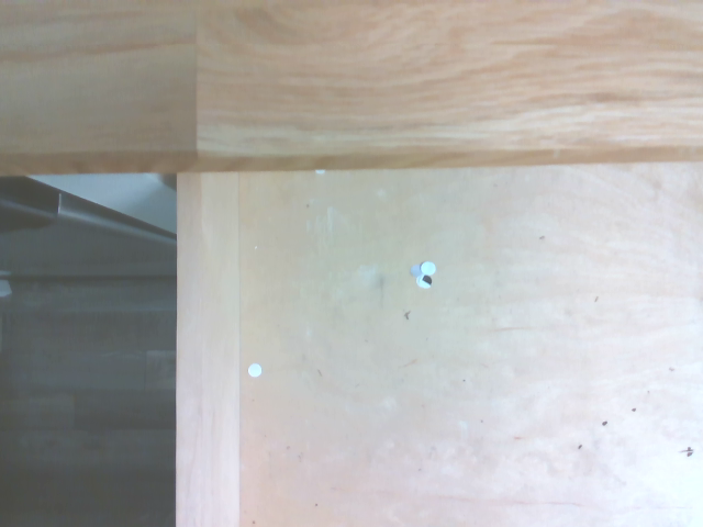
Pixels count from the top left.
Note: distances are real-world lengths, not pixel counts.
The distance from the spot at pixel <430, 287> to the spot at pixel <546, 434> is 0.11 m.
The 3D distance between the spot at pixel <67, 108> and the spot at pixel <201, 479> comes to 0.20 m.
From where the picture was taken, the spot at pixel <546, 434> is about 0.40 m away.
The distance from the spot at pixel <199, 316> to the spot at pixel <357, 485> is 0.15 m.
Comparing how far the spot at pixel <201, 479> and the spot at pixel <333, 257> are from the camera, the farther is the spot at pixel <333, 257>.
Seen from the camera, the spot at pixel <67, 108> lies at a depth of 0.22 m.
